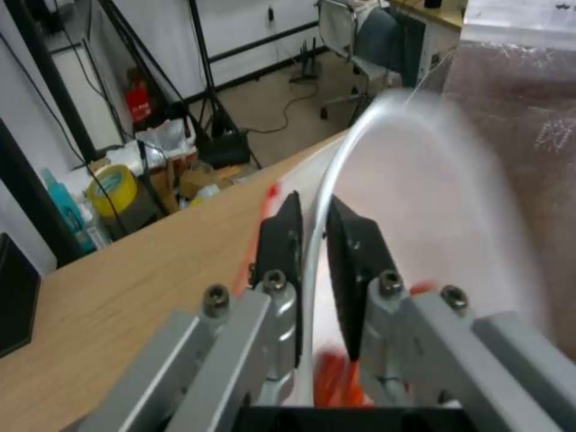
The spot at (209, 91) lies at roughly 225 cm from the camera.
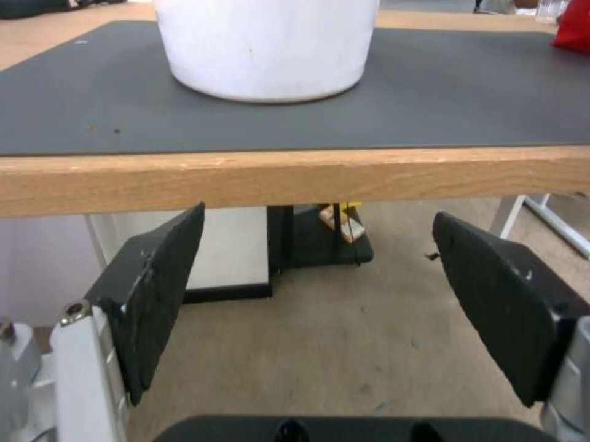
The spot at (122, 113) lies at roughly 23 cm from the camera.
